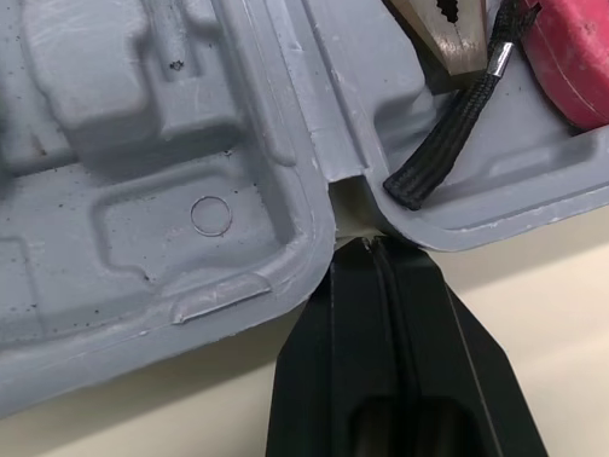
In this image, the depth of the point at (145,64) is roughly 8 centimeters.
Straight-line distance, the point at (580,388) to the point at (140,42): 12 centimeters.
The nearer to the camera, of the point at (580,388) and the point at (140,42), is the point at (140,42).
Between the point at (364,33) and the point at (330,359), the one closer to the camera is the point at (330,359).
Measured from the camera, the point at (94,371) is 7 centimeters away.
